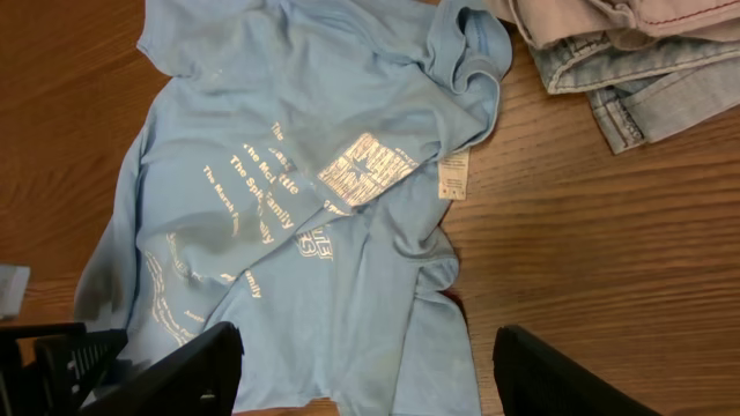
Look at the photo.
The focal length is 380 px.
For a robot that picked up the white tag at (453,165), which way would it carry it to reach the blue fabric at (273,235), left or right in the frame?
left
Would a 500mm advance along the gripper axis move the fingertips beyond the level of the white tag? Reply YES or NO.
YES
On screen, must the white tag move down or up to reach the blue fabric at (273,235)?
down
